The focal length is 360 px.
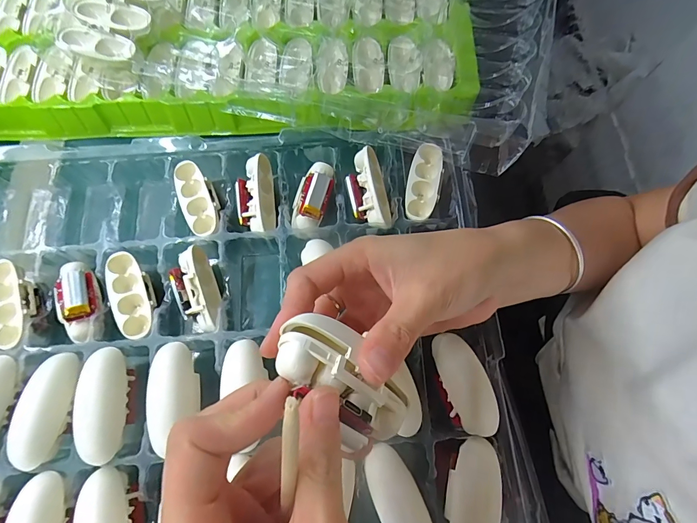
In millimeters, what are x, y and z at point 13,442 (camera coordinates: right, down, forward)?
(-199, 107, 214)

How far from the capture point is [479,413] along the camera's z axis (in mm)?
213

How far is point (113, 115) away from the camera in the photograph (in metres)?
0.310

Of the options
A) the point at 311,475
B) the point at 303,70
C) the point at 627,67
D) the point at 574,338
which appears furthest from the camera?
the point at 627,67

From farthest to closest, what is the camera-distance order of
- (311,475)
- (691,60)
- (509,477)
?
1. (691,60)
2. (509,477)
3. (311,475)

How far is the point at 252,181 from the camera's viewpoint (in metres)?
0.274

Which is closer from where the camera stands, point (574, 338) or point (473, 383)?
point (473, 383)

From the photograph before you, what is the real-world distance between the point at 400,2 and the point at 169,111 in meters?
0.236

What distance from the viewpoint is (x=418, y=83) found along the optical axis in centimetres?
29.3

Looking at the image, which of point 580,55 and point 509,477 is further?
point 580,55

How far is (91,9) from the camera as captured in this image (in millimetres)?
304

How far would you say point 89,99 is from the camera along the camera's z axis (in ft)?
1.004

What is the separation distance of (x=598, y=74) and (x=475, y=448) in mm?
1089

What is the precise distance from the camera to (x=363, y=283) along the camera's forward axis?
19.2cm

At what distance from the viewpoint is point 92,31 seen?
299mm

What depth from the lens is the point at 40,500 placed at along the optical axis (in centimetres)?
21.2

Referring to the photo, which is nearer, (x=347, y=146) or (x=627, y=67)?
(x=347, y=146)

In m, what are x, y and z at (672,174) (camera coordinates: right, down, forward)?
(0.568, -0.152, 0.632)

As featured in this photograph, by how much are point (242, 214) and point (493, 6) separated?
284 mm

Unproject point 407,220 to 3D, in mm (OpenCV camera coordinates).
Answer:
(43, -30, 265)

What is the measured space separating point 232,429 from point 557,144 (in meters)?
1.048

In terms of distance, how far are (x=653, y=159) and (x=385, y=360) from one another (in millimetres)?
801

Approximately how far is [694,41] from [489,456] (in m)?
0.705
